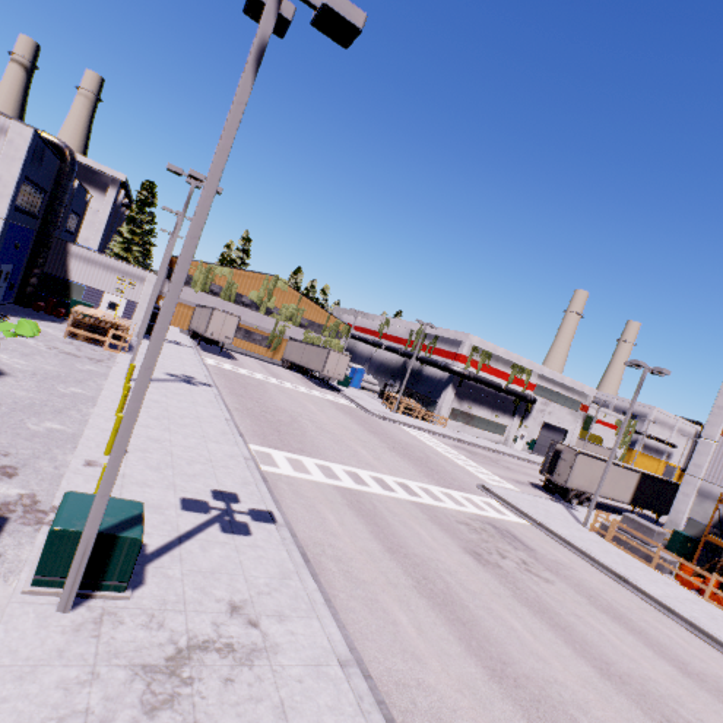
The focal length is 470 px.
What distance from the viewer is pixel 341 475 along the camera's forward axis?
2016 centimetres

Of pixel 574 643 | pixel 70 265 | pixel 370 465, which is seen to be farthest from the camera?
pixel 70 265

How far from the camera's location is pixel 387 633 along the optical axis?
9.76m

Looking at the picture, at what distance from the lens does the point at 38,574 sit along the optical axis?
725 centimetres

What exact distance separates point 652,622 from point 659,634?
0.86 meters

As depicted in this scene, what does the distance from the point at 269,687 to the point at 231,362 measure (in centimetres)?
3837

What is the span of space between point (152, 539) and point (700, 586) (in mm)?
23119

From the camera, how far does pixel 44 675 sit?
5934mm

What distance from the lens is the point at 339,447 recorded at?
82.9 ft

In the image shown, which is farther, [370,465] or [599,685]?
[370,465]

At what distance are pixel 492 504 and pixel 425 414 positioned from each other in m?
28.4

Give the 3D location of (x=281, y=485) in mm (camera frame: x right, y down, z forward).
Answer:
(-2789, 4390, 16362)

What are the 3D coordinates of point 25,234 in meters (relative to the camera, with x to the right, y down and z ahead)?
(-21.44, -8.03, 31.28)

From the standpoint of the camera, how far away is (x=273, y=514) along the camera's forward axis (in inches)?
512

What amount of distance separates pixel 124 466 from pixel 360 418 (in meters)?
26.2

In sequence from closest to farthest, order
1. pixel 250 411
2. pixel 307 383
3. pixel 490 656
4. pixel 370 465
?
pixel 490 656
pixel 370 465
pixel 250 411
pixel 307 383

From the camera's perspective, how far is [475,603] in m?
12.5

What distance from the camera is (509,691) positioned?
915 cm

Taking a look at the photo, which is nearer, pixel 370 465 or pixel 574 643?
pixel 574 643

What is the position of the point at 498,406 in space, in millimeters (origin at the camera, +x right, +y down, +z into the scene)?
(16803, 5663, 56111)

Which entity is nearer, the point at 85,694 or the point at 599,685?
the point at 85,694

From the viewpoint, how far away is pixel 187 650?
7.10 m

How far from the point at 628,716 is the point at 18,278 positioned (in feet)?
130
